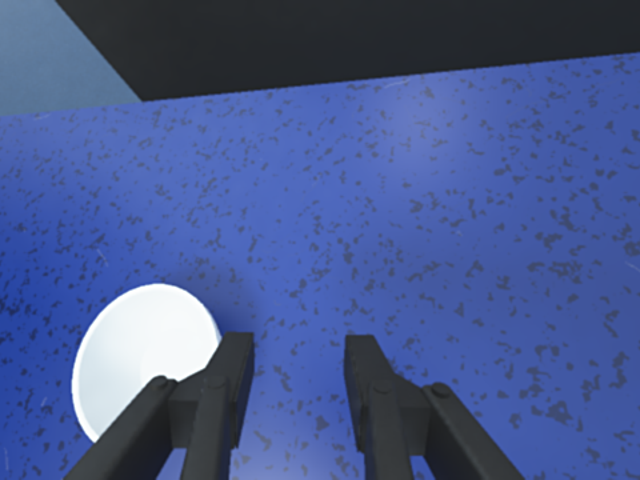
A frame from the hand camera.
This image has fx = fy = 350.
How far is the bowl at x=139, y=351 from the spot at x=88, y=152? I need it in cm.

18.5 cm.

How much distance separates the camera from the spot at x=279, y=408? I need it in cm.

18.8 cm.

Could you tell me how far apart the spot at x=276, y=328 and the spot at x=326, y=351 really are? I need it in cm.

3.2 cm.

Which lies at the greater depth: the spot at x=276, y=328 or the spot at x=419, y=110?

The spot at x=419, y=110.

